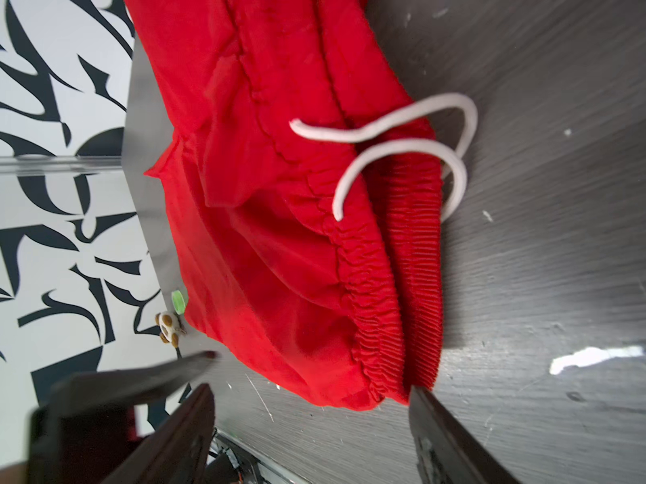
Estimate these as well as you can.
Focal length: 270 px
Which side should the white drawstring at (359, 167) be moved toward, right or left in this photo, to come in line with the gripper?
left
Should the gripper move down or up in the image if it needs to back off from the white drawstring at (359, 167)?
down
Which lateral direction should the end effector move to get clear of the waistband at (414, 272)?
left
